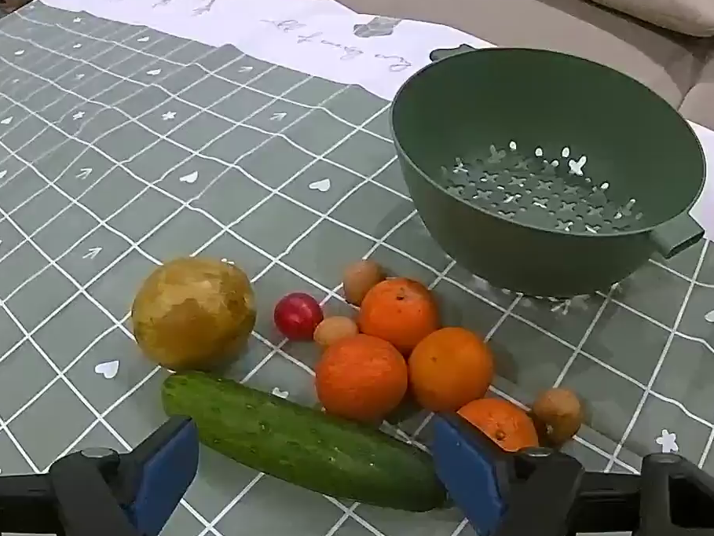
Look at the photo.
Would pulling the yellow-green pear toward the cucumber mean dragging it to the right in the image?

yes

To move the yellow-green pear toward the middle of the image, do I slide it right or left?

right

